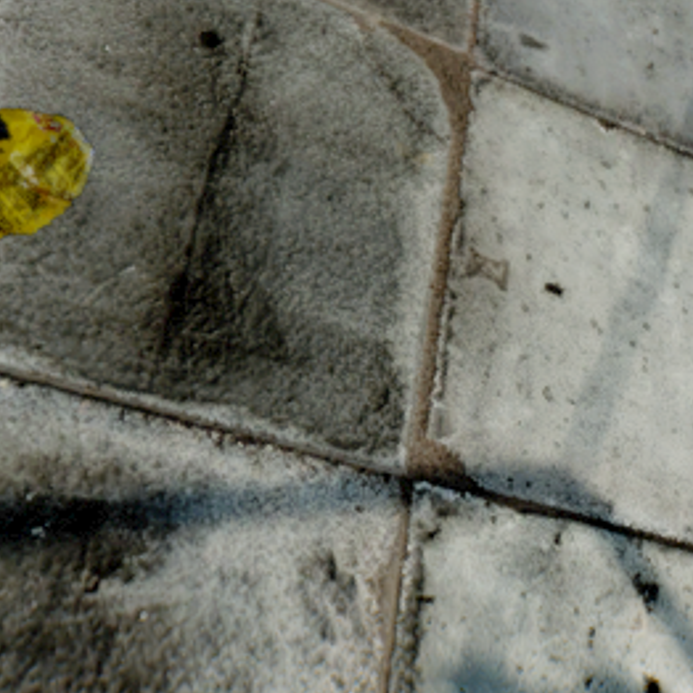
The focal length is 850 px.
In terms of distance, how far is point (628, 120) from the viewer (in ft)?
13.2

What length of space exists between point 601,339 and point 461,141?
1.03m

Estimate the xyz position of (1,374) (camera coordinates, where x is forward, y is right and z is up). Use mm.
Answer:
(2707, -1061, -61)

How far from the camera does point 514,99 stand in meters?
3.79

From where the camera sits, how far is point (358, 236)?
10.8 ft

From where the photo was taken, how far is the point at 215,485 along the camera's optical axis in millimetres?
2877

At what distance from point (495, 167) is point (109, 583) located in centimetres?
221

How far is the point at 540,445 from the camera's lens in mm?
3373

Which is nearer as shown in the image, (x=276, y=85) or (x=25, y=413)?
(x=25, y=413)

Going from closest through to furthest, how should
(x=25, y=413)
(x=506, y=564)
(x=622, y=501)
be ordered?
(x=25, y=413) → (x=506, y=564) → (x=622, y=501)

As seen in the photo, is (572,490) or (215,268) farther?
(572,490)

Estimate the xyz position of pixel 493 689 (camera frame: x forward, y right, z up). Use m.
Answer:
(3.07, 0.49, -1.09)

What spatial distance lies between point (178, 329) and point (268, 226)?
524 mm

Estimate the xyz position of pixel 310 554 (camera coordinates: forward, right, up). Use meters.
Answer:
(2.94, -0.11, -0.64)

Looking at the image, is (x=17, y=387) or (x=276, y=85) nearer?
(x=17, y=387)

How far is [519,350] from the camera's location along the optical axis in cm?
345

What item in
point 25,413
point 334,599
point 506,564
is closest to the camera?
point 25,413

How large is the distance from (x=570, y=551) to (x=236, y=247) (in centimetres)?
166

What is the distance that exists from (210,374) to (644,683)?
1.91 meters

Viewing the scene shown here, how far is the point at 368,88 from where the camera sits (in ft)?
11.5

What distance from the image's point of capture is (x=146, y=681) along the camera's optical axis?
2.68 m

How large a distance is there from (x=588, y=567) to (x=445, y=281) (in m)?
1.17

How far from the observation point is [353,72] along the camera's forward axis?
3481 millimetres
